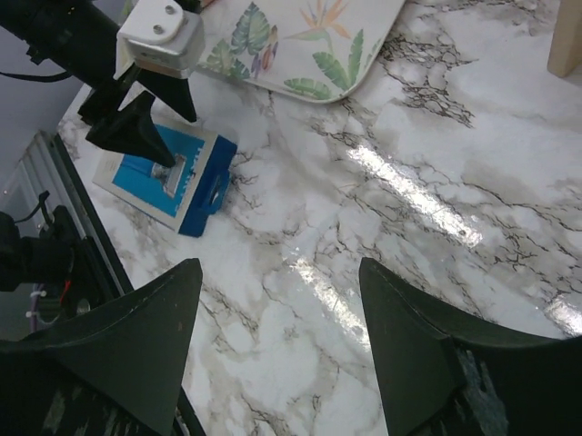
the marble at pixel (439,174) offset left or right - 12.5 centimetres to the right
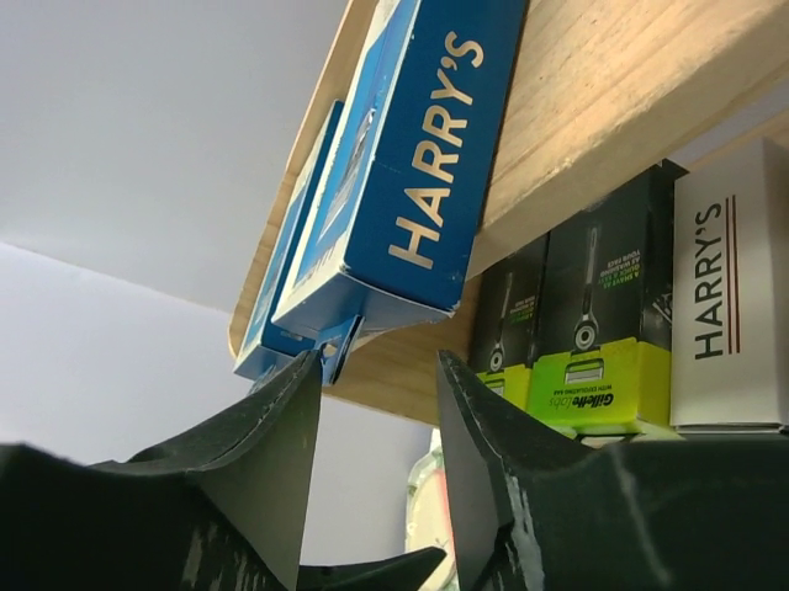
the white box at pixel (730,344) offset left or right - 17.6 centimetres to the right
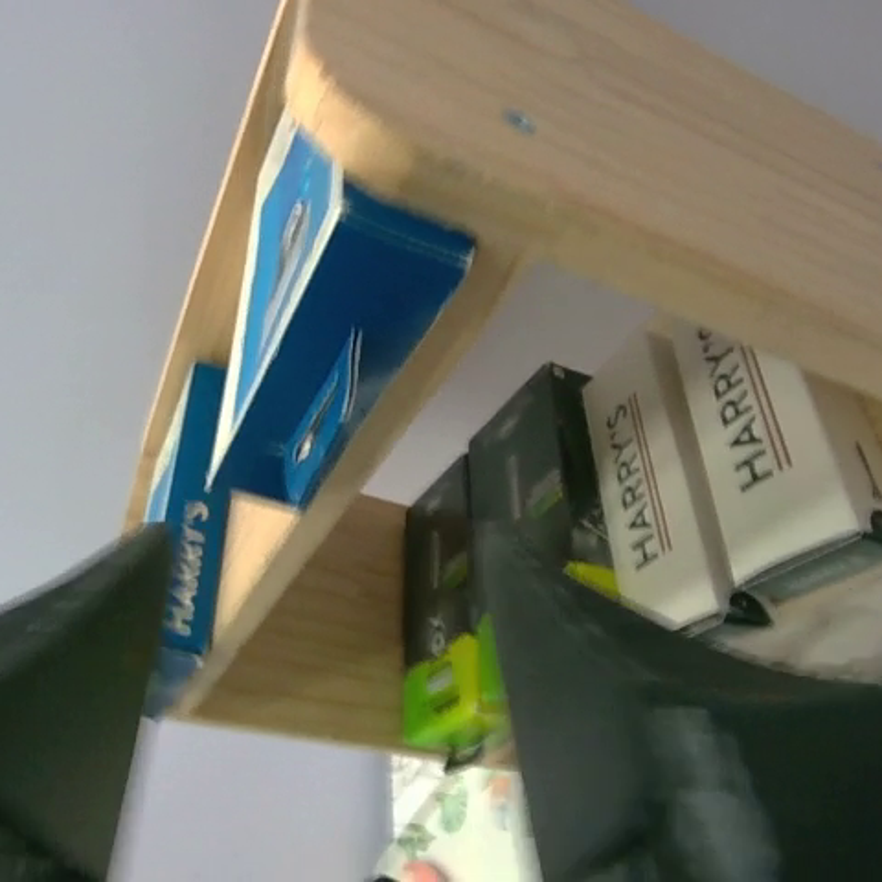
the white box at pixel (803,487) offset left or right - 17.9 centimetres to the right
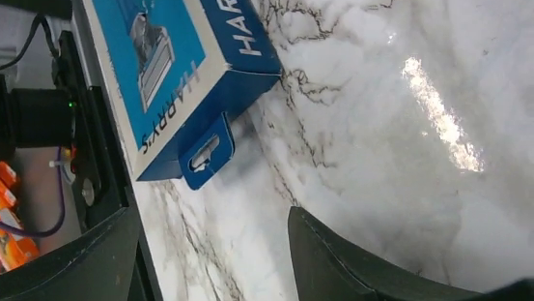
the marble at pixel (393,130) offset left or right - 6.8 centimetres to the right
